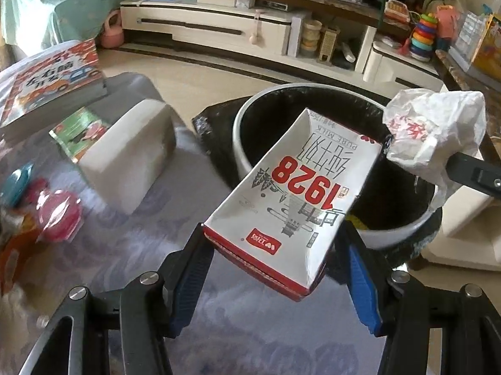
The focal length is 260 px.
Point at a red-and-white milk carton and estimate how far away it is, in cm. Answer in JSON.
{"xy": [297, 205], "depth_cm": 10.8}
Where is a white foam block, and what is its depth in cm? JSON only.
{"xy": [127, 158], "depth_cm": 15.3}
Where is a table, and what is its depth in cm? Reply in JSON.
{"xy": [229, 336], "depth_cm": 13.2}
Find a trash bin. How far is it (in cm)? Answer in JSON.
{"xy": [246, 120], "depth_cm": 23.5}
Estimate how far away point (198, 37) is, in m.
1.282
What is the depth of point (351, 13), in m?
1.014
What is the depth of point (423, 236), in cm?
18.6
